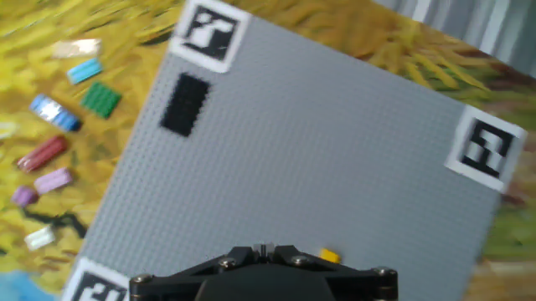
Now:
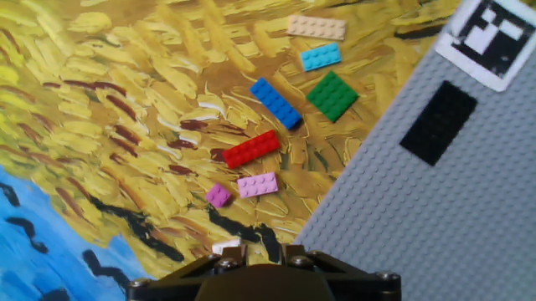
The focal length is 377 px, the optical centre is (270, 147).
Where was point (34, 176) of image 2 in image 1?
out of view
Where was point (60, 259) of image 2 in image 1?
out of view
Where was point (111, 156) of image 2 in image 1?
out of view
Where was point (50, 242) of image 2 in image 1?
out of view
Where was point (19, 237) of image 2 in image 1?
out of view
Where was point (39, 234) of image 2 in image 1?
out of view
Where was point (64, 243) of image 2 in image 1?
out of view
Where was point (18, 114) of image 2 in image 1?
out of view
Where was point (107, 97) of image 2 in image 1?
out of view
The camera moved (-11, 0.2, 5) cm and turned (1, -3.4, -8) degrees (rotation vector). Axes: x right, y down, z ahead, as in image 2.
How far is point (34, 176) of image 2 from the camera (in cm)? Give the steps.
In image 1: out of view, so can't triangulate
Estimated depth ≈ 33.9 cm
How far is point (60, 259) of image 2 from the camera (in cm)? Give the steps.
In image 1: out of view, so can't triangulate
Estimated depth ≈ 33.3 cm
